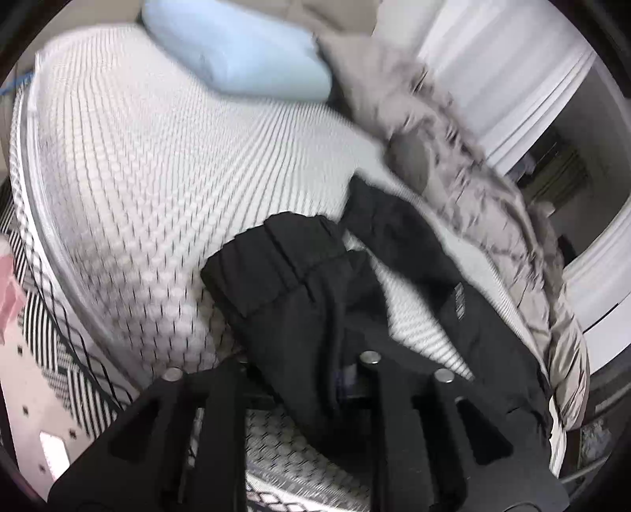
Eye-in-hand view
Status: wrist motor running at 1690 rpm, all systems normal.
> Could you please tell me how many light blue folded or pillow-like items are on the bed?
Just one
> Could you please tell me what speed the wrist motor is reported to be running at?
The wrist motor is reported to be running at 1690 rpm.
> How much distance separates the camera from the light blue pillow seen at column 236, row 51? (in cm) No need to be exact.
approx. 28 centimeters
> What's the additional depth of point column 439, row 213 compared with point column 305, row 358? (in cm) No need to be exact.
approx. 47 centimeters
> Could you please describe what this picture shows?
A gripper is positioned over a black garment lying on a bed with a white textured cover, with a light blue folded item and a rumpled grey-brown cover farther back.
> How far is point column 275, row 169 to the light blue pillow seen at column 236, row 51? (in cm) No need to be exact.
approx. 23 centimeters
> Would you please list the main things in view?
Black garment, white textured bedding, light blue folded item, grey-brown cover, white curtain, black gripper
